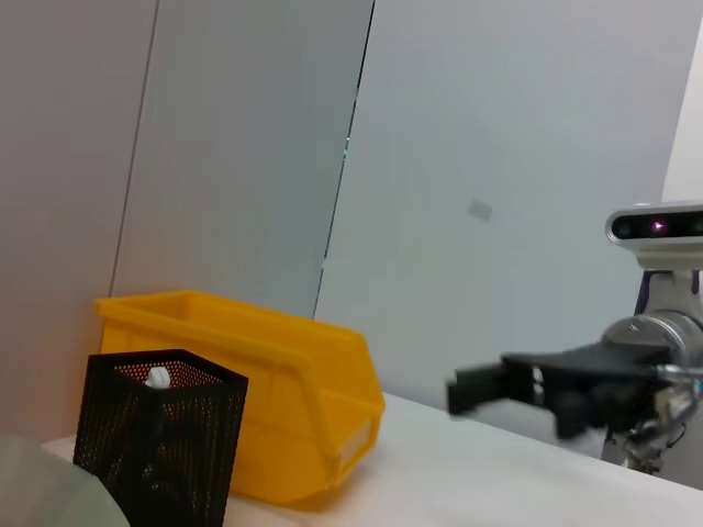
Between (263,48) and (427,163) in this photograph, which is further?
(427,163)

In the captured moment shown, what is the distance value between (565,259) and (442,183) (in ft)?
0.60

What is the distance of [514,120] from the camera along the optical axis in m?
0.84

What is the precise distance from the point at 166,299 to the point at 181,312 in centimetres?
3.1

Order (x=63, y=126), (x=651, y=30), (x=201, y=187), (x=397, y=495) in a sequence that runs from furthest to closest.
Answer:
(x=651, y=30) → (x=201, y=187) → (x=397, y=495) → (x=63, y=126)

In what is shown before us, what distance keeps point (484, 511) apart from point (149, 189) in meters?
0.40

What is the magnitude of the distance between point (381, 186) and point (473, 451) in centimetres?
37.2

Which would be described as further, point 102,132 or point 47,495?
point 102,132

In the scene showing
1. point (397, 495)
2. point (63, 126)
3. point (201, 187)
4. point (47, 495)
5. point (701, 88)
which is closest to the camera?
point (47, 495)

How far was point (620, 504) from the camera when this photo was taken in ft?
2.12

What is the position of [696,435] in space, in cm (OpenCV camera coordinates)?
(121.4, 58.4, 232.5)

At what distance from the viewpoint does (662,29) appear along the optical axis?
782mm

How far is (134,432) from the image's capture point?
15.10 inches

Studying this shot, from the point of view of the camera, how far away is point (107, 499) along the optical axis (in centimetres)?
35.2

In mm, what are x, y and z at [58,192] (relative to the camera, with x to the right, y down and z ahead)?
(-210, -54, 497)

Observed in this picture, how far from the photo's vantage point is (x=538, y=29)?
2.725ft

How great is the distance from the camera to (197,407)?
1.305ft

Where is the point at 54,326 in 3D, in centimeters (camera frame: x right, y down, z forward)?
(-22.4, 4.7, 52.1)

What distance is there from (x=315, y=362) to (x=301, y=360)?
0.448 ft

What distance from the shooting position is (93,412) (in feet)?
1.33

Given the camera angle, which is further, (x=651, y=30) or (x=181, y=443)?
(x=651, y=30)

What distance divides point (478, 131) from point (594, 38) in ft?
0.56

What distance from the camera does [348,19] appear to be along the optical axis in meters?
0.85
